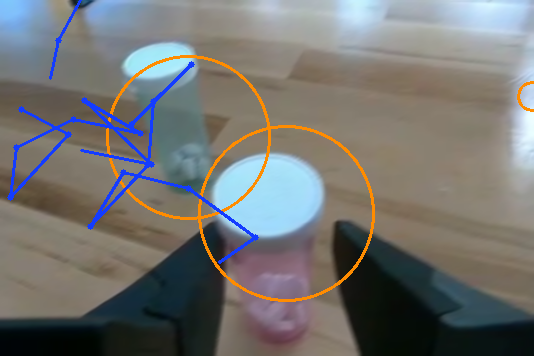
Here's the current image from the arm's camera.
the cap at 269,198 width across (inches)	1.0
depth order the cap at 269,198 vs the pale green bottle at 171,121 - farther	pale green bottle
